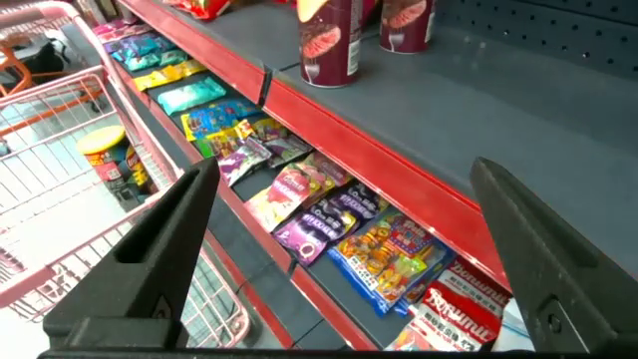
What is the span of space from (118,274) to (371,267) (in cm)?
57.4

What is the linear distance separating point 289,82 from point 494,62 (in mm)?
254

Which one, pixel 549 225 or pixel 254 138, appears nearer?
pixel 549 225

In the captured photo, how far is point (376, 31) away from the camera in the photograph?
0.475m

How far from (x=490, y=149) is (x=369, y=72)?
16.4cm

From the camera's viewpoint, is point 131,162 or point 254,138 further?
point 254,138

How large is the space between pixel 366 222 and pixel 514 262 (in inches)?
24.86

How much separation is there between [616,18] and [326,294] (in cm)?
56.2

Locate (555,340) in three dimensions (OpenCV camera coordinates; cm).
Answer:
(5.7, 3.9, 7.9)

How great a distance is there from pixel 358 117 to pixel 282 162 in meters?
0.590

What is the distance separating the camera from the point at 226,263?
3.761 feet

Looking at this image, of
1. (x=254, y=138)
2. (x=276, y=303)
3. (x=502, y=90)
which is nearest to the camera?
(x=502, y=90)

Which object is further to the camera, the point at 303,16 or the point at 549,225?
the point at 303,16

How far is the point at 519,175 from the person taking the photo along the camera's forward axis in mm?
255

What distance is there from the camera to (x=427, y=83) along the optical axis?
0.363 meters

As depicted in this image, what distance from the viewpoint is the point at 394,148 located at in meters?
0.280

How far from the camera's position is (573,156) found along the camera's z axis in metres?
0.272

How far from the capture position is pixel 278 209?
0.750 m

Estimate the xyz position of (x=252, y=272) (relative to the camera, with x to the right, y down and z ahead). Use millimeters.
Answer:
(-226, 315, 1116)

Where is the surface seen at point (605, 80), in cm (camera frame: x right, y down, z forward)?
(31.8, -11.1, 36.8)

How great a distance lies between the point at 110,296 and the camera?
69 millimetres

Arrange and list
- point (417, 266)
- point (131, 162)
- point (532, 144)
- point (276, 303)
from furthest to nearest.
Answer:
point (276, 303), point (417, 266), point (131, 162), point (532, 144)

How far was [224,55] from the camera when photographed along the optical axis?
437 millimetres
